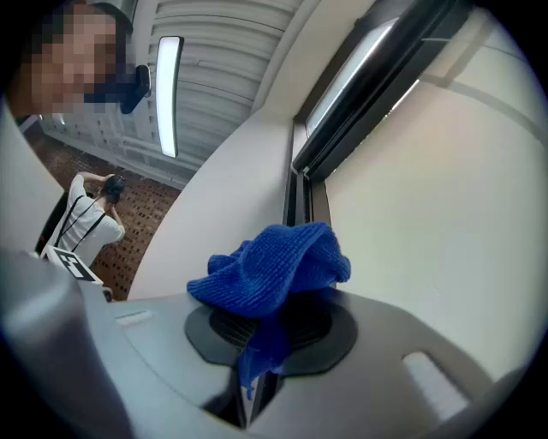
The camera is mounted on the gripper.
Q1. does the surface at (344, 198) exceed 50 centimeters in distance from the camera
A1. No.

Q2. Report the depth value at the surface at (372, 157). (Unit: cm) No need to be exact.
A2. 23 centimeters.

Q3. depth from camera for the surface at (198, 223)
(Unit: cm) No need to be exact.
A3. 26 centimeters.

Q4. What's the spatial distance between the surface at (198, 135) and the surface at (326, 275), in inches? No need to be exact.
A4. 76 inches.

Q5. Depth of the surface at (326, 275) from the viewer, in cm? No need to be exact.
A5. 8 centimeters.

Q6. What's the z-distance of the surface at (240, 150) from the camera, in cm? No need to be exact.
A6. 45 centimeters.

